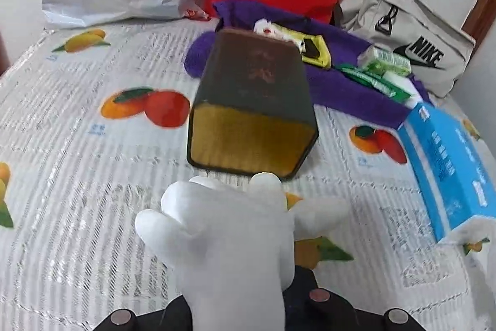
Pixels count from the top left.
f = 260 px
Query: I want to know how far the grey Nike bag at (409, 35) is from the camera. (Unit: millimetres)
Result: 366 mm
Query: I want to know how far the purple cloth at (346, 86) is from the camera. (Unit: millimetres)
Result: 257 mm
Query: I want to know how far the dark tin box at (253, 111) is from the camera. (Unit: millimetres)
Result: 145 mm
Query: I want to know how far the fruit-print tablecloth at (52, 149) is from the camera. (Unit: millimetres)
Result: 160 mm
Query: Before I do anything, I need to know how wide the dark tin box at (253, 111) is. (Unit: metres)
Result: 0.076 m
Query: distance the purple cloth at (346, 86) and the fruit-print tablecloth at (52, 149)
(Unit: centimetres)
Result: 29.1 cm
